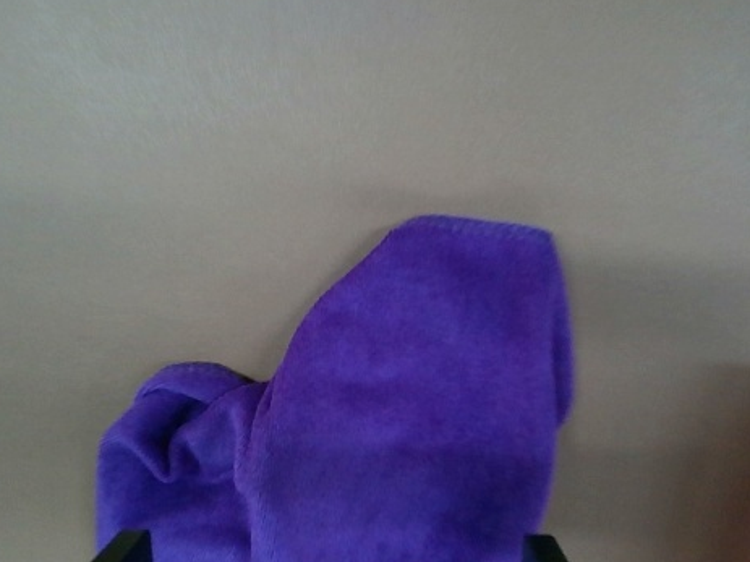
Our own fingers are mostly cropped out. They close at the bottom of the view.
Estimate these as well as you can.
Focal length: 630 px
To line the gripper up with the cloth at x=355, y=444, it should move 0.0 inches to the right and 0.1 inches up.
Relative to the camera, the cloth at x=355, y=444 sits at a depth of 9.4 inches.
